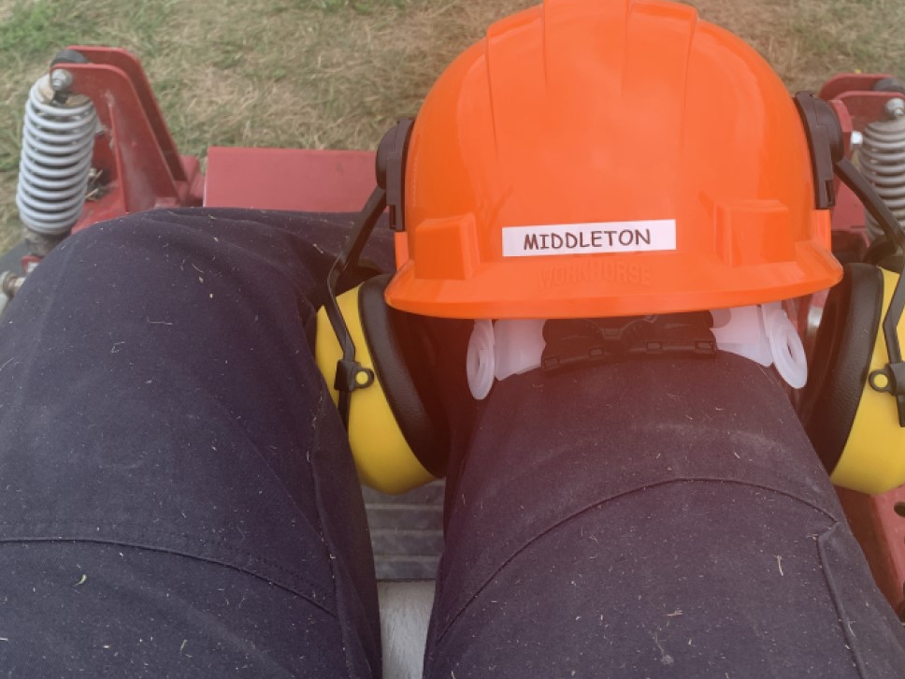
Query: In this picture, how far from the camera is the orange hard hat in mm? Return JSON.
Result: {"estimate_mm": 640}
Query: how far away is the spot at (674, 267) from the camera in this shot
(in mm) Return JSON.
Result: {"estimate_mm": 636}
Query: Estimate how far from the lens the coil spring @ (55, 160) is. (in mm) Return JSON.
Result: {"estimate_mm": 931}
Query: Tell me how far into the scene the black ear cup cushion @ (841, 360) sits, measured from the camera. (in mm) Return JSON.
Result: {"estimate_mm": 671}
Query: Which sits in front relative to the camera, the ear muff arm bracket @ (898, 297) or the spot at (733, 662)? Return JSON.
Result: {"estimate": "spot at (733, 662)"}
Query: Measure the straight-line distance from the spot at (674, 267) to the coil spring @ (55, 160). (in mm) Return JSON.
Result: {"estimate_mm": 515}
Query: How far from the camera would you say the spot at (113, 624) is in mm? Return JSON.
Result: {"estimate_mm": 525}
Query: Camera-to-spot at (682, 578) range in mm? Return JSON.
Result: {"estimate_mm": 536}
